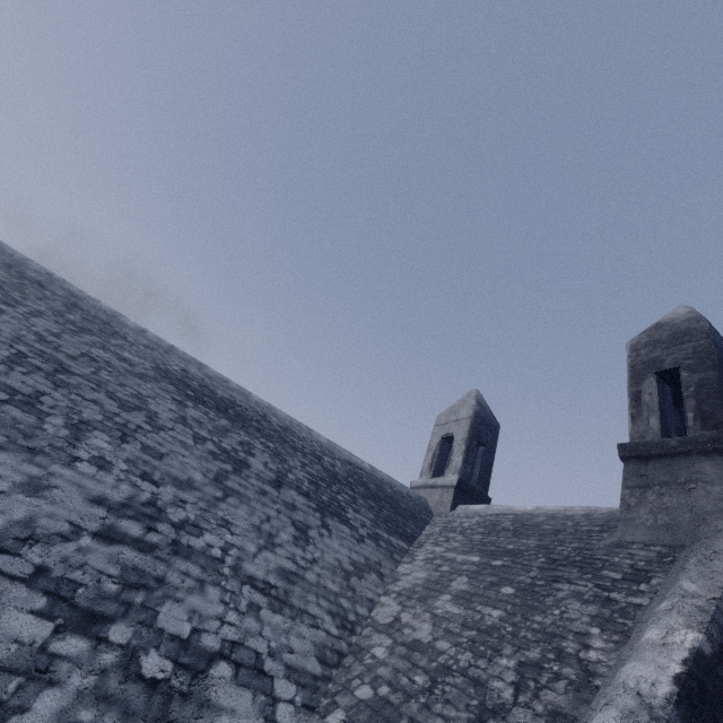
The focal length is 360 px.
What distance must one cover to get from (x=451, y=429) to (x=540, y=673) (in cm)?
792

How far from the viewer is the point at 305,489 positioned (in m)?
6.48

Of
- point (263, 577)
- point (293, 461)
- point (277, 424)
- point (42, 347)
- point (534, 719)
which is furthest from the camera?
point (277, 424)

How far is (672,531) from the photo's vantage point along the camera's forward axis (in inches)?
182

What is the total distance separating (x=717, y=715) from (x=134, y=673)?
4253mm

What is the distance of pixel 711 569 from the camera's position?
361 centimetres

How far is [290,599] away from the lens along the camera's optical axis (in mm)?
4383

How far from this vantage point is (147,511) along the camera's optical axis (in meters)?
4.11

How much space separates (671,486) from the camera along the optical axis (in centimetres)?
495

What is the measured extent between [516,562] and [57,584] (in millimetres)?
5409

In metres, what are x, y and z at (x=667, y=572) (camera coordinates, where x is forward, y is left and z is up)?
(4.01, -3.39, -2.34)

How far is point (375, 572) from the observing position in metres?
5.84

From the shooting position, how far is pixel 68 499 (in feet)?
12.0

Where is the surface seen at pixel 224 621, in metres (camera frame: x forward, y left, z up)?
(3.65, 1.39, -2.63)

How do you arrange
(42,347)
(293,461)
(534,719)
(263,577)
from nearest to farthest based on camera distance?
(534,719) < (263,577) < (42,347) < (293,461)

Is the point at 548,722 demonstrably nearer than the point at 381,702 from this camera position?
Yes

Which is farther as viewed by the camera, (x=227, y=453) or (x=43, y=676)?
(x=227, y=453)

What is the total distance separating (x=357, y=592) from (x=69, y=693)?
136 inches

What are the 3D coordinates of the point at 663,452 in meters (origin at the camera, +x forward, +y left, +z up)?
(5.25, -4.39, -1.32)

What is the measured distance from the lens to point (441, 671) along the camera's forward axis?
11.6 feet

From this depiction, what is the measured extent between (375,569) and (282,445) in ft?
9.45

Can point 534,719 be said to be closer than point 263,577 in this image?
Yes

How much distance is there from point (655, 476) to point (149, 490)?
6825 millimetres
